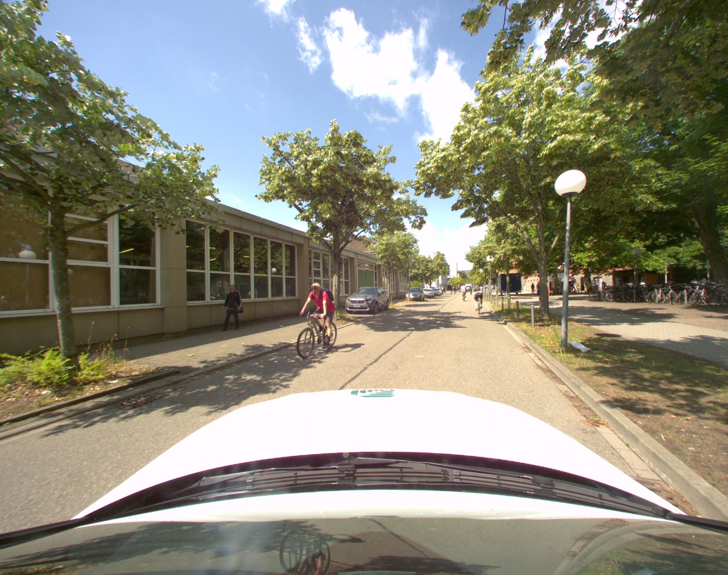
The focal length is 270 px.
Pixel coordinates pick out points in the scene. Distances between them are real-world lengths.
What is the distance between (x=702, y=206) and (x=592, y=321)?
43.2 ft

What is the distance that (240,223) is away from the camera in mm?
11511

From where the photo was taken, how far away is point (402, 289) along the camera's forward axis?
4248 centimetres

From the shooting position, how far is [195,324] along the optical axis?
32.5 ft

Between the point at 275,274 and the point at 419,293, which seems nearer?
the point at 275,274

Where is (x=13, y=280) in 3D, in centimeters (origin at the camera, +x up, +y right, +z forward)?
(12, -796, 610)

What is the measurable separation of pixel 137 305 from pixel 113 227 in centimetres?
232

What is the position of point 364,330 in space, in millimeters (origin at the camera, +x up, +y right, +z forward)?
(-1641, -184, 10129)

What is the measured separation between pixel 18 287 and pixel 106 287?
1.61 meters

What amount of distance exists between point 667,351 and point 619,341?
1.02m

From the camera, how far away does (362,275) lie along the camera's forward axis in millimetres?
26279

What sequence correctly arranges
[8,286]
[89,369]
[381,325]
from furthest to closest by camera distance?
[381,325]
[8,286]
[89,369]

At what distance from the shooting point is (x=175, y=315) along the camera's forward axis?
8870mm

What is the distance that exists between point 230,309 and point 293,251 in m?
6.69

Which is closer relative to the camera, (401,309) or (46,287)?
(46,287)

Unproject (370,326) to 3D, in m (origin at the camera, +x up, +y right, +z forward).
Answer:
(-1.65, 0.06, 11.09)

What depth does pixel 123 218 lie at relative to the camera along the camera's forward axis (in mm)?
5333

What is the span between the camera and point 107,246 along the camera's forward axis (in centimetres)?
774

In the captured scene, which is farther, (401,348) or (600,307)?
(600,307)

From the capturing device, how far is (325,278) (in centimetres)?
1933

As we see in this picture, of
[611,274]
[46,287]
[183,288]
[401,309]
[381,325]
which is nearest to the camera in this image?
[46,287]

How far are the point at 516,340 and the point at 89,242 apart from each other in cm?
1204

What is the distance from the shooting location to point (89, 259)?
738 centimetres
